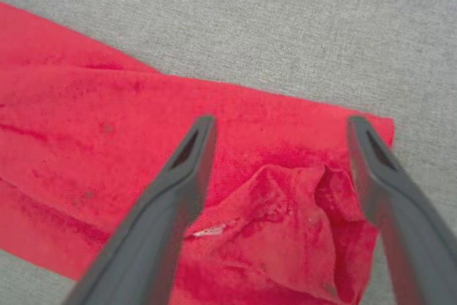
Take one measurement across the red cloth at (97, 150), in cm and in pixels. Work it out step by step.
True size: about 13.6 cm
Edges: (58, 272), (128, 57)
Apparent size = sqrt((128 - 58)^2 + (272 - 57)^2) = 226 px
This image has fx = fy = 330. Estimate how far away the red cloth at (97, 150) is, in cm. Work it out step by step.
Distance from the camera = focal length * true size / apparent size = 330 * 13.6 / 226 = 19.9 cm
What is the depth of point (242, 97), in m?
0.199
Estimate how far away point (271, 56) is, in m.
0.213
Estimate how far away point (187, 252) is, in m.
0.174
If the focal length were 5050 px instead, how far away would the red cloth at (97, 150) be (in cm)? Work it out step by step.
Distance from the camera = focal length * true size / apparent size = 5050 * 13.6 / 226 = 303.9 cm
